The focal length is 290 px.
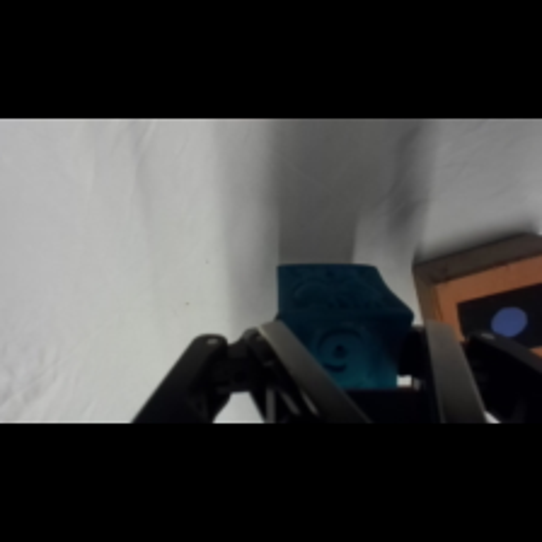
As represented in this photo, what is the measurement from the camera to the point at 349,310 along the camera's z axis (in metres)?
0.121

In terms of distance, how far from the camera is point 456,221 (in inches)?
8.51

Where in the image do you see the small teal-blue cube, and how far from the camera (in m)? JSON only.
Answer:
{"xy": [339, 325], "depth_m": 0.120}

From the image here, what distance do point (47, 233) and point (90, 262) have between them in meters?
0.043

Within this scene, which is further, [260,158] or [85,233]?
[85,233]

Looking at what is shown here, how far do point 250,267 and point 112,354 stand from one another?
6.41 inches

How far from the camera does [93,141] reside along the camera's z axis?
0.223 m

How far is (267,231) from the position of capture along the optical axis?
23.1 cm

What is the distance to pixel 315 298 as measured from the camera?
129 millimetres

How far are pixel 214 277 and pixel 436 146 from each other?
0.192 metres

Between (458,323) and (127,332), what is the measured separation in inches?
10.75

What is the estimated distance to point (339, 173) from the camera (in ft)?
0.700

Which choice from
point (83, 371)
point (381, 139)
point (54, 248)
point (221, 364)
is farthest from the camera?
point (83, 371)

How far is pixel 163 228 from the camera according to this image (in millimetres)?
239

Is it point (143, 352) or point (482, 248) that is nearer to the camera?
point (482, 248)

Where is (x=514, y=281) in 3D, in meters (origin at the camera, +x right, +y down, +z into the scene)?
(0.157, 0.005, 0.190)

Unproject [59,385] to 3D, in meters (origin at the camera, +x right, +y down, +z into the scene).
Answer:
(-0.216, 0.113, 0.297)

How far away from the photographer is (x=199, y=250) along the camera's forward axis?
0.241 metres
